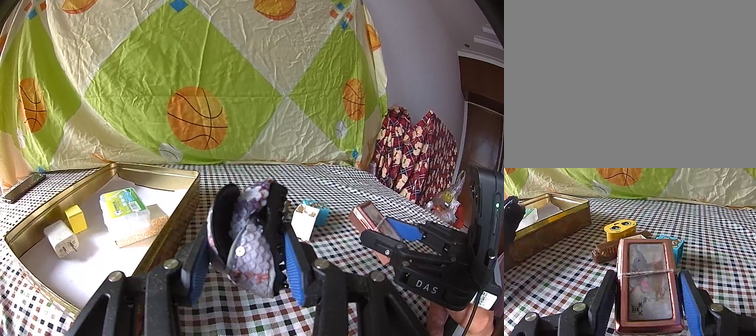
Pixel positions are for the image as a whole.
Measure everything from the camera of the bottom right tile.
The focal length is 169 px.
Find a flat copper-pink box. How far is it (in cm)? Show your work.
Pixel: (649, 281)
Edges: (620, 285), (677, 285)
Size in pixels = 677 - 620 = 57 px
Actual size ≈ 3.7 cm
Depth = focal length × actual size / size in pixels = 169 × 3.7 / 57 = 11.0 cm
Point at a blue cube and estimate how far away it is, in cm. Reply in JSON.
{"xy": [678, 249], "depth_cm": 22.4}
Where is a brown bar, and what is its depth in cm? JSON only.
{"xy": [606, 252], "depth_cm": 23.6}
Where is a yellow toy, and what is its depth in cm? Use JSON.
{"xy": [620, 229], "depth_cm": 27.0}
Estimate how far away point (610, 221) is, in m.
0.38
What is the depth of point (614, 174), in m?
0.47
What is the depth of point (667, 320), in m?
0.09
